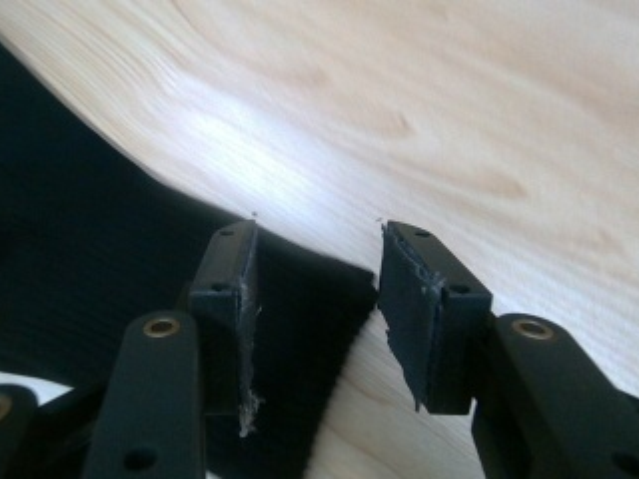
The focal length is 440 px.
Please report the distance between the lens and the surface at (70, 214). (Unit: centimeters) 15.5 centimeters
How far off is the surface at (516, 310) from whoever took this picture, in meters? 0.156 meters
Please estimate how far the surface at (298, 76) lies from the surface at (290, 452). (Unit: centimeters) 14.5 centimeters
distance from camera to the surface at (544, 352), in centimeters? 6.7 centimeters
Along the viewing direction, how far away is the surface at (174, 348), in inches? 2.5 inches
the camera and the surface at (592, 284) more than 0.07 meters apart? yes
